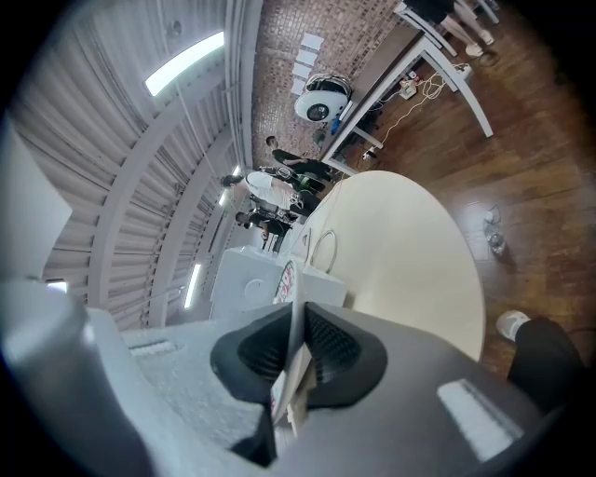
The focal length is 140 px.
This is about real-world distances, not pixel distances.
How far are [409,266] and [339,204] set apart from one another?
0.355 m

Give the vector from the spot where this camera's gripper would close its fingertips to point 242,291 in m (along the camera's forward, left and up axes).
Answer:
(0.111, 0.093, -0.039)

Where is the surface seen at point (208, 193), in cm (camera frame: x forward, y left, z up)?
(328.8, 252.6, 115.6)

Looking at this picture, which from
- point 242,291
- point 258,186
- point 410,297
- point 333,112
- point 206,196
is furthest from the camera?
point 206,196

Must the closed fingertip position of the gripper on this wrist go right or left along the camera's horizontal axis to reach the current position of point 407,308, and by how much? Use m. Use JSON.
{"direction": "right", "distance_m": 0.153}

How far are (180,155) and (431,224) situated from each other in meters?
3.110

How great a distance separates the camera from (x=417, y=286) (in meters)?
0.154

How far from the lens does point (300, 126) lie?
101.46 inches

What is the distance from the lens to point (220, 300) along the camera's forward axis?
0.684 feet

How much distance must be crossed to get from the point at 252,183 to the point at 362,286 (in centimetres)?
142.5

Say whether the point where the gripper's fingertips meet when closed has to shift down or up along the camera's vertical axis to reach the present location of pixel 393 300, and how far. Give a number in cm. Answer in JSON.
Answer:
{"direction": "down", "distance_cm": 4.6}

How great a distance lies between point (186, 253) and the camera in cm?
311.5

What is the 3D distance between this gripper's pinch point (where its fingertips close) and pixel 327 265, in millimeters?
342

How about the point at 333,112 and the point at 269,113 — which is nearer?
the point at 333,112

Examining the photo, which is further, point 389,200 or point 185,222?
point 185,222

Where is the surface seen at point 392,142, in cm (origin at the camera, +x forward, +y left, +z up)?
(127.6, -104.2, 108.7)

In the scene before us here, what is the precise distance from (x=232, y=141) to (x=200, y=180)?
1.253 metres

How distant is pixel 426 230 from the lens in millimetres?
166

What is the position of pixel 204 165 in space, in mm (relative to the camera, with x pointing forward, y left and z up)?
(2426, 2054, 1492)

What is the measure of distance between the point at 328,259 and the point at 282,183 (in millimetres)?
1182

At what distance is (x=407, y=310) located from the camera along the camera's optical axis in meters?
0.155

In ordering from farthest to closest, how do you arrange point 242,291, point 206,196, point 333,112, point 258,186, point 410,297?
1. point 206,196
2. point 258,186
3. point 333,112
4. point 242,291
5. point 410,297

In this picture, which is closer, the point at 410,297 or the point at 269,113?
the point at 410,297

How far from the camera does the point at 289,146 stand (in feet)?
10.662

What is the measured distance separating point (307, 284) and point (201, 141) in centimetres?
341.1

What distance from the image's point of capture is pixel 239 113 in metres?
2.387

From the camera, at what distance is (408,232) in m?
0.197
